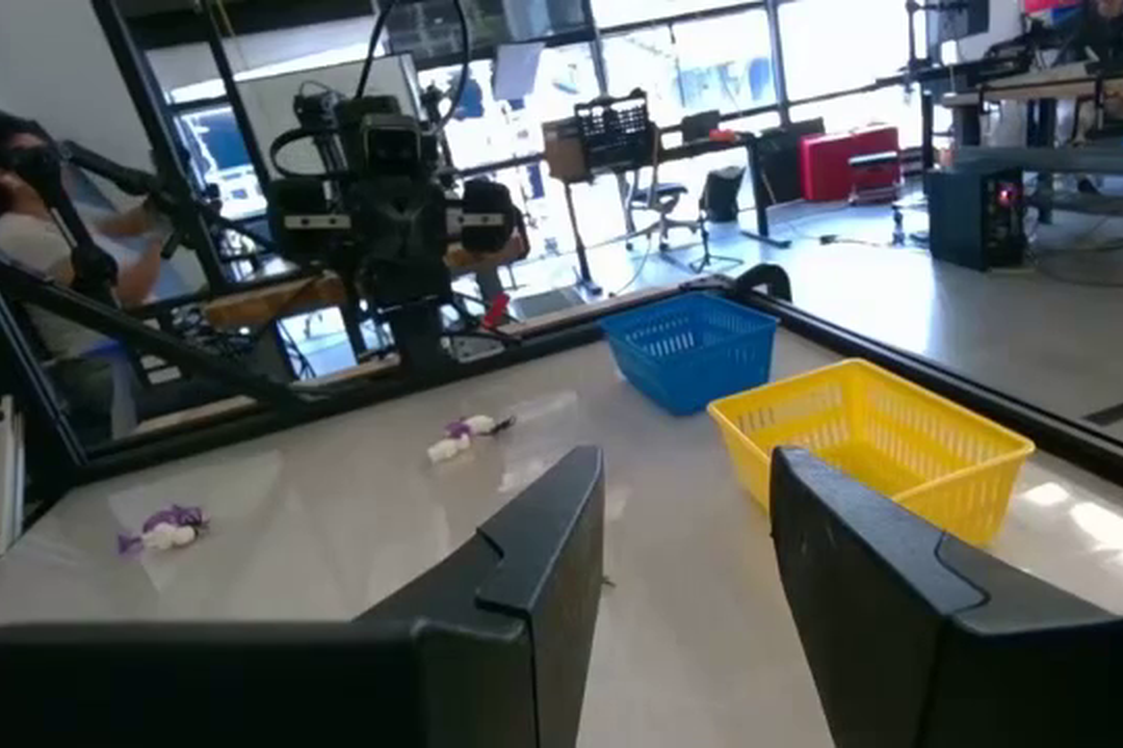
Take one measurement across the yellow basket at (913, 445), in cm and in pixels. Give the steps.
Actual span ≈ 16.2 cm
Edge pixels: (712, 417), (1017, 470)
Span in the image = √((1017 - 712)² + (470 - 417)²) = 310 px
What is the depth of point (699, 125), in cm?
336.2
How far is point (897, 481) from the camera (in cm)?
41.3
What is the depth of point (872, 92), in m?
3.703
